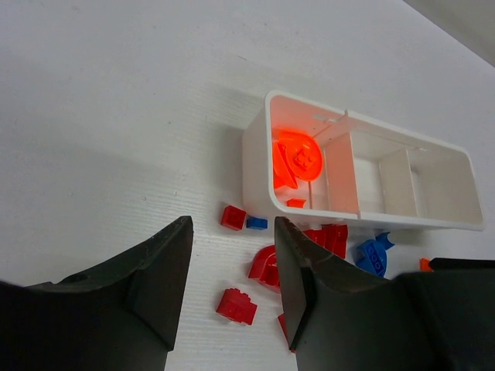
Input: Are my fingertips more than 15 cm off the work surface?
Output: No
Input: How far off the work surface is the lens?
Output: 23.3 cm
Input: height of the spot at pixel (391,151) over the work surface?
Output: 2.8 cm
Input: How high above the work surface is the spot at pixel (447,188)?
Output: 3.4 cm
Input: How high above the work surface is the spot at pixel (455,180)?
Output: 4.4 cm
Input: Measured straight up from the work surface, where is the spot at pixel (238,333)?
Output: 0.0 cm
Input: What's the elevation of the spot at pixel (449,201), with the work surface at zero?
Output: 3.3 cm
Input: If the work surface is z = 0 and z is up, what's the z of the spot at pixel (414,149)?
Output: 4.2 cm
